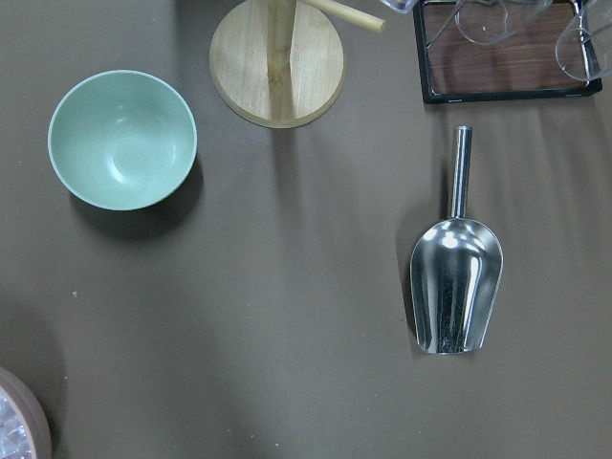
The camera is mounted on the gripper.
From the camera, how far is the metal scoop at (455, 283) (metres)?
0.459 m.
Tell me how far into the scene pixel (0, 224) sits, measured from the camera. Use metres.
Looks like 0.445 m.
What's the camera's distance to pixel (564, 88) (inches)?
Pixel (564, 88) sits about 20.4 in away.
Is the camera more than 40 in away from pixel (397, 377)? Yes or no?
no
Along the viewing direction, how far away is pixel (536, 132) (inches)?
Somewhere near 20.3 in.
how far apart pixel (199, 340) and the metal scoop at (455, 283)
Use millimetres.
Around 271 mm.
